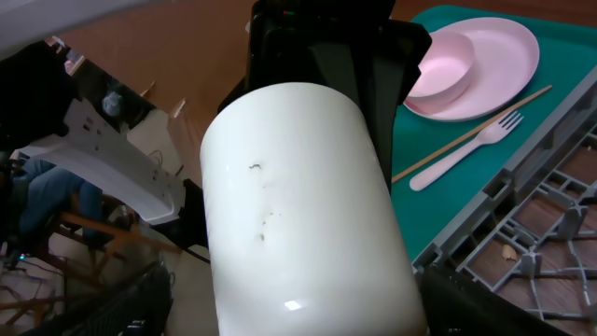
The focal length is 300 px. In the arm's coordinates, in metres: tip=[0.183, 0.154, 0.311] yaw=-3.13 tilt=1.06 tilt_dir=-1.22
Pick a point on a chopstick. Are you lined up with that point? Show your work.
Chopstick: pixel (539, 92)
Where the gripper would land if lowered straight down: (295, 277)
Gap right in the image ≈ 0.171 m
Gap up in the image ≈ 0.261 m
Image right, in the arm's axes = (cos(yaw), sin(yaw)) = (cos(-3.13), sin(-3.13)) = (-1.000, -0.012)
Image up, in the arm's axes = (-sin(yaw), cos(yaw)) = (0.012, -1.000)
Move = gap right × image right + gap up × image up = 0.171 × (-1.000, -0.012) + 0.261 × (0.012, -1.000) = (-0.168, -0.263) m
Goal = tip + move = (0.183, 0.154) + (-0.168, -0.263) = (0.015, -0.109) m
Length of the move = √((-0.168)² + (-0.263)²) = 0.312 m
Lined up (within 0.02 m)? 0.312 ≥ 0.02, so no
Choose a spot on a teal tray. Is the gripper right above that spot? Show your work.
Teal tray: pixel (425, 209)
Where the gripper would land if lowered straight down: (295, 277)
Gap right in the image ≈ 0.006 m
Gap up in the image ≈ 0.138 m
Image right, in the arm's axes = (cos(yaw), sin(yaw)) = (cos(-3.13), sin(-3.13)) = (-1.000, -0.012)
Image up, in the arm's axes = (-sin(yaw), cos(yaw)) = (0.012, -1.000)
Move = gap right × image right + gap up × image up = 0.006 × (-1.000, -0.012) + 0.138 × (0.012, -1.000) = (-0.004, -0.138) m
Goal = tip + move = (0.183, 0.154) + (-0.004, -0.138) = (0.179, 0.016) m
Length of the move = √((-0.004)² + (-0.138)²) = 0.138 m
Lined up (within 0.02 m)? 0.138 ≥ 0.02, so no
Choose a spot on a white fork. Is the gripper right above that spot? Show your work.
White fork: pixel (496, 131)
Where the gripper would land if lowered straight down: (295, 277)
Gap right in the image ≈ 0.112 m
Gap up in the image ≈ 0.222 m
Image right, in the arm's axes = (cos(yaw), sin(yaw)) = (cos(-3.13), sin(-3.13)) = (-1.000, -0.012)
Image up, in the arm's axes = (-sin(yaw), cos(yaw)) = (0.012, -1.000)
Move = gap right × image right + gap up × image up = 0.112 × (-1.000, -0.012) + 0.222 × (0.012, -1.000) = (-0.109, -0.223) m
Goal = tip + move = (0.183, 0.154) + (-0.109, -0.223) = (0.074, -0.069) m
Length of the move = √((-0.109)² + (-0.223)²) = 0.248 m
Lined up (within 0.02 m)? 0.248 ≥ 0.02, so no
